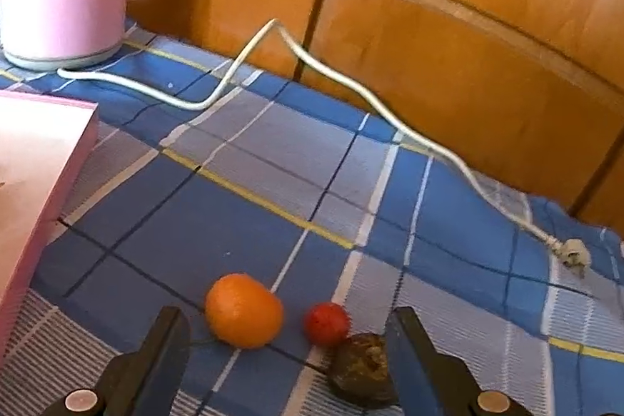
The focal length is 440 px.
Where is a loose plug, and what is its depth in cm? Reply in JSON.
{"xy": [570, 251], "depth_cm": 35.3}
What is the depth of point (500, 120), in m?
0.44
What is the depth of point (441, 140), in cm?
48.2
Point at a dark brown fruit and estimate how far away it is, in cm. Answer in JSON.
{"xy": [363, 369], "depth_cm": 20.9}
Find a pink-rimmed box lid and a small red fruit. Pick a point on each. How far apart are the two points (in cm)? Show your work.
Pink-rimmed box lid: pixel (38, 227), depth ≈ 20.7 cm
Small red fruit: pixel (326, 322), depth ≈ 23.2 cm
Difference in the image plane ≈ 16.2 cm
Depth difference = 23.2 - 20.7 = 2.5 cm
Distance = √(difference in the image plane² + depth difference²) = √(16.2² + 2.5²) = 16.4 cm
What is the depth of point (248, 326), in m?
0.21
